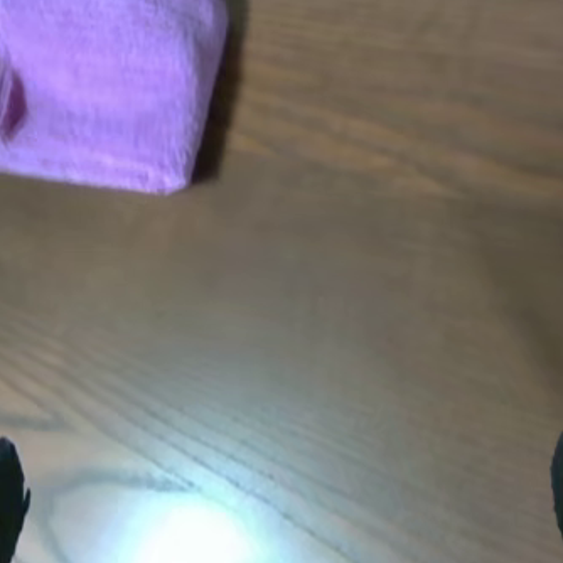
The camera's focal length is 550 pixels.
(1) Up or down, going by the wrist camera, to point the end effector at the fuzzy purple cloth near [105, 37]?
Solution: up
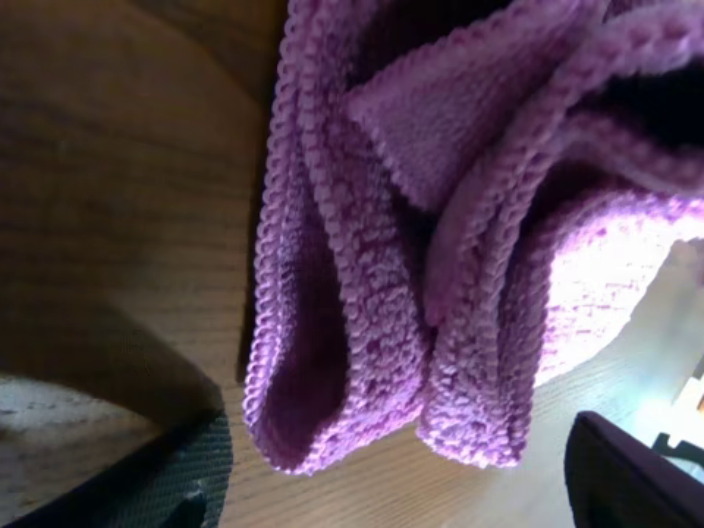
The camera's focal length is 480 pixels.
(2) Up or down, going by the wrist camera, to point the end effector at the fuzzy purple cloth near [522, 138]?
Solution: up
